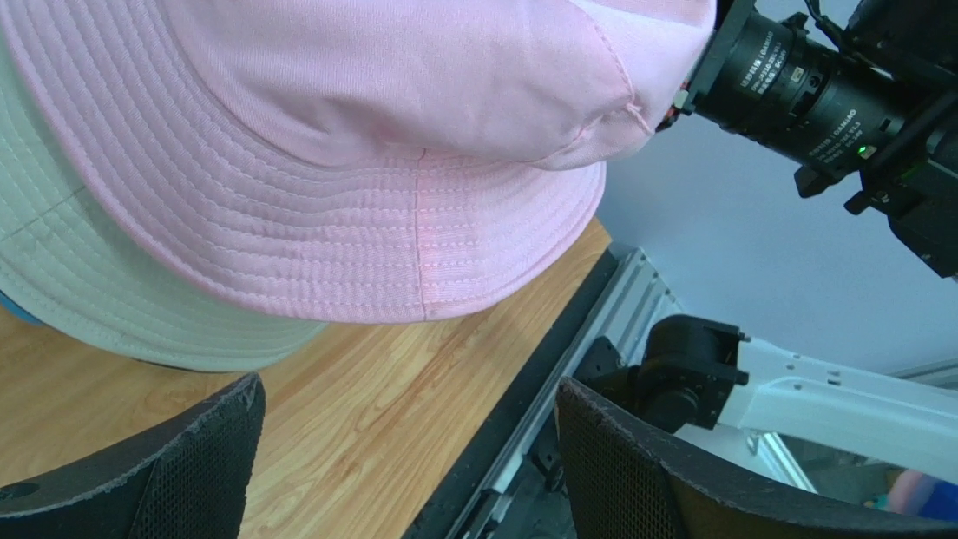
What's the distance from the claw tips to the pink hat?
Answer: 8 centimetres
